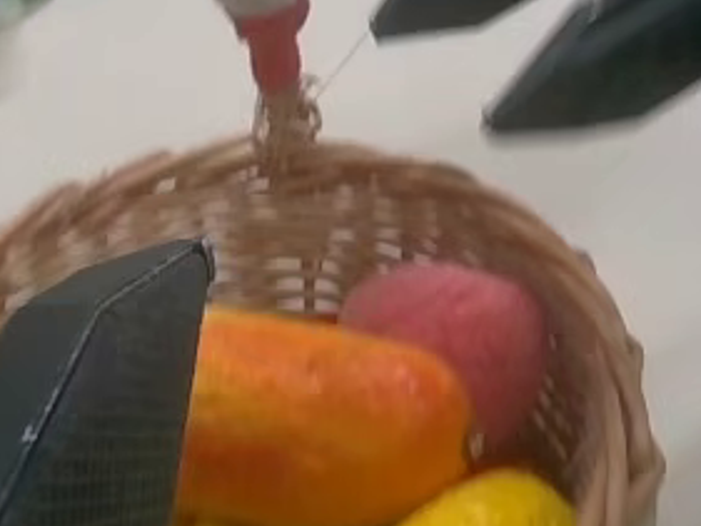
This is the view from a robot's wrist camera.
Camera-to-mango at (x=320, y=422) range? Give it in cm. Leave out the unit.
24.1
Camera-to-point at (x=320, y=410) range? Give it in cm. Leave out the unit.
24.1
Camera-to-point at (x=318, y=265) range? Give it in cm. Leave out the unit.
32.6
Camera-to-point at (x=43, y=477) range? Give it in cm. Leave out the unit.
6.6
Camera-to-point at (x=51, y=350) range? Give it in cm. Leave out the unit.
7.4
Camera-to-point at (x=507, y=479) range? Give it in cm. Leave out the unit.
23.5
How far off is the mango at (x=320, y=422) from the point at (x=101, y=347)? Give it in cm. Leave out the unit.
16.8
